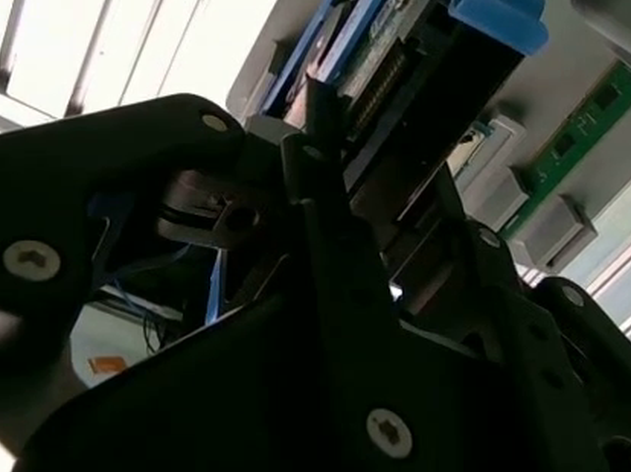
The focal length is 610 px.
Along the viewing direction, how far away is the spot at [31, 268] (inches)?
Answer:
Roughly 2.7 inches from the viewpoint.
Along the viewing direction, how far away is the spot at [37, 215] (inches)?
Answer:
Roughly 3.0 inches from the viewpoint.
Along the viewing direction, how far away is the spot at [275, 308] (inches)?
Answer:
Roughly 3.4 inches from the viewpoint.
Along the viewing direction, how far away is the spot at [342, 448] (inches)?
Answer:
Roughly 2.5 inches from the viewpoint.
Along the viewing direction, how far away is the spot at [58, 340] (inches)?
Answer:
Roughly 2.8 inches from the viewpoint.
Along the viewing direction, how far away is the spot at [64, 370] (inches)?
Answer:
Roughly 2.8 inches from the viewpoint.
